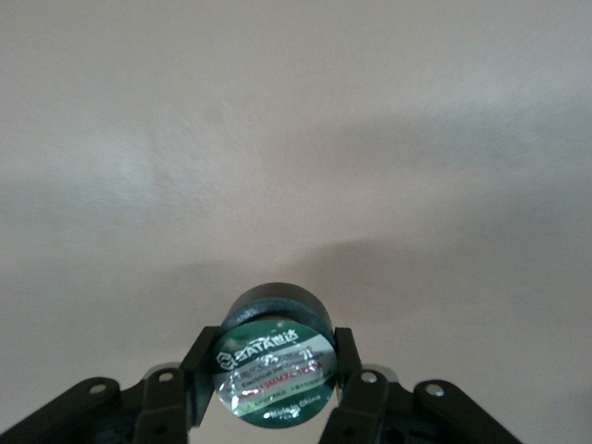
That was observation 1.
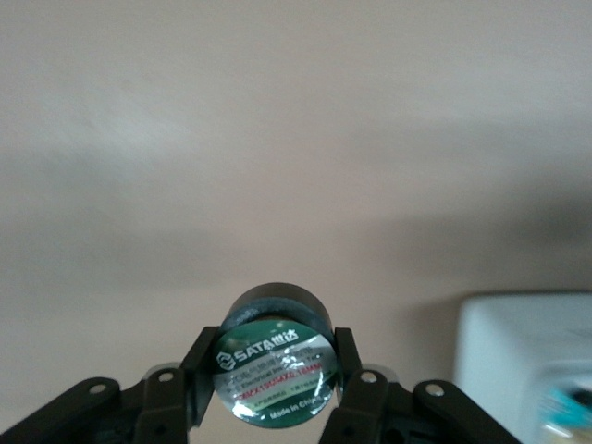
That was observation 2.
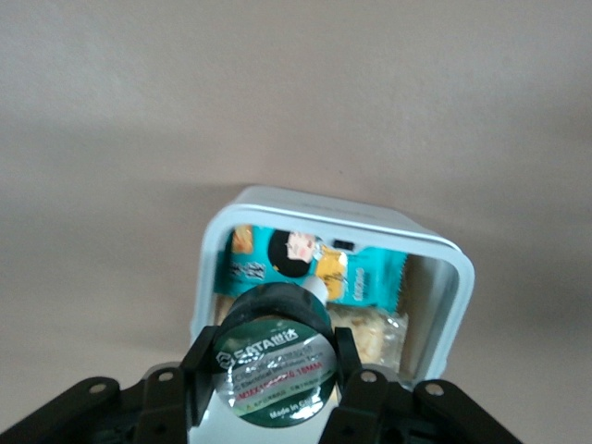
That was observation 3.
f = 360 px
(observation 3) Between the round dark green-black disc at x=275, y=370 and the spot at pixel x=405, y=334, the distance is 0.130 m.
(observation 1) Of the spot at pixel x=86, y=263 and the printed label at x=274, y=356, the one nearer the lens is the printed label at x=274, y=356.
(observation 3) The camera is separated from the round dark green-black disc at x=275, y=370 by 0.138 m.
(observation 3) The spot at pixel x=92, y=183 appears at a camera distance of 0.303 m.
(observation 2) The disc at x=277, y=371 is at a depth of 0.133 m.
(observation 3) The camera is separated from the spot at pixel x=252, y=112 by 0.291 m.
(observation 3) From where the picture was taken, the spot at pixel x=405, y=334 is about 0.238 m away.
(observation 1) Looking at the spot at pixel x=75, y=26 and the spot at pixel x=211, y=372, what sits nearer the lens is the spot at pixel x=211, y=372.
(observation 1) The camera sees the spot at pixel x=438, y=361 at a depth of 0.240 m.
